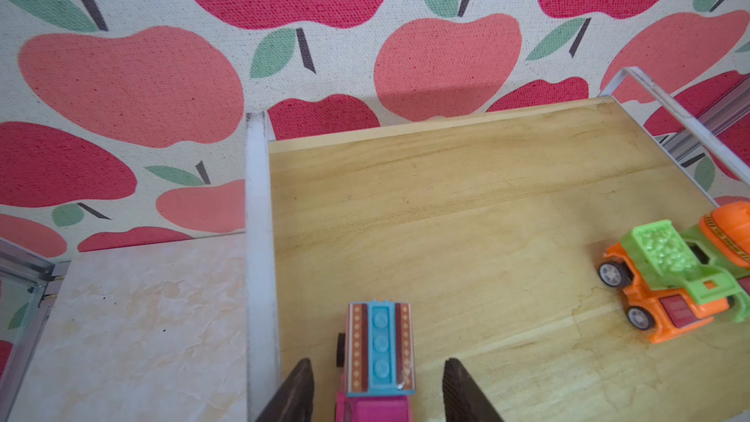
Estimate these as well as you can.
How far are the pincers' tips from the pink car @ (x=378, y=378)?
0.2 cm
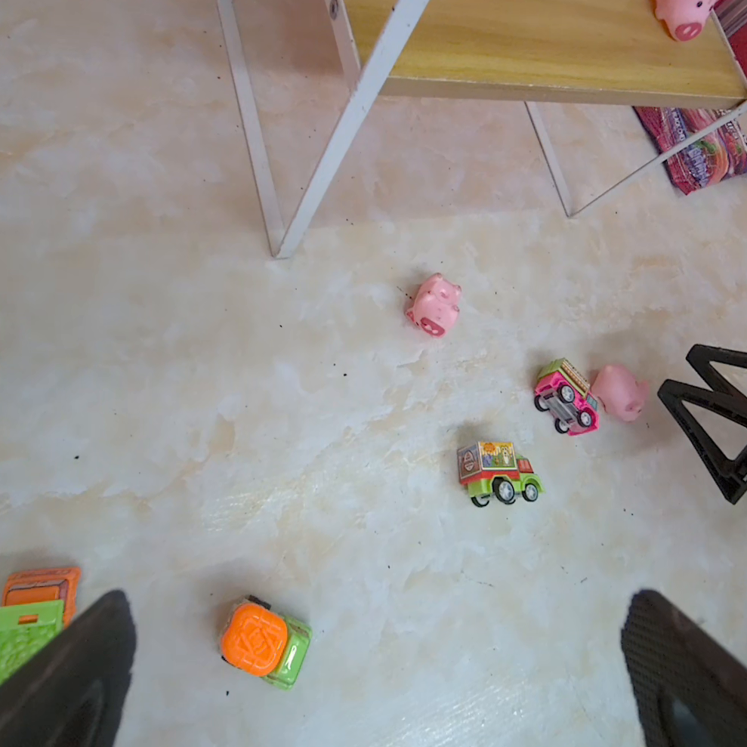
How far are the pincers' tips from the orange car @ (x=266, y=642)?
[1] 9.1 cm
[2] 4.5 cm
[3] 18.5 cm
3
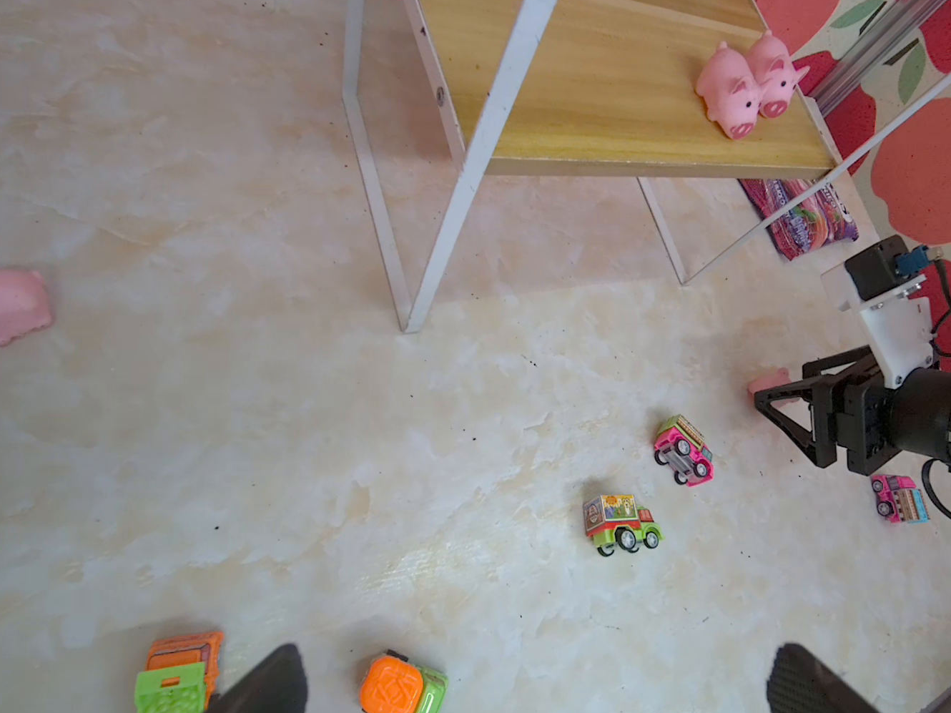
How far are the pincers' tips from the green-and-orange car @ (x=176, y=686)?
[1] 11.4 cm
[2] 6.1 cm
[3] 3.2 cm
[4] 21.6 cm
4
